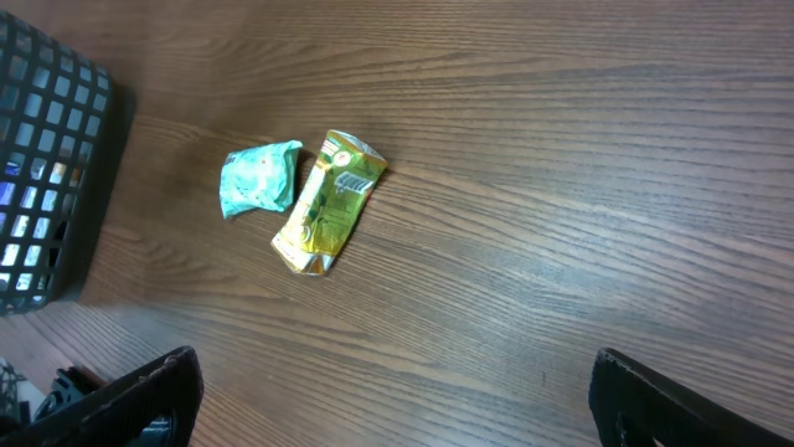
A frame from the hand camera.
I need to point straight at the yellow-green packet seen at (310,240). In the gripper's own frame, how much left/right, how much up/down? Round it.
It's 8 centimeters left and 10 centimeters down in the gripper's frame.
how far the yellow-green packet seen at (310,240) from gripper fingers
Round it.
It's 28 centimeters.
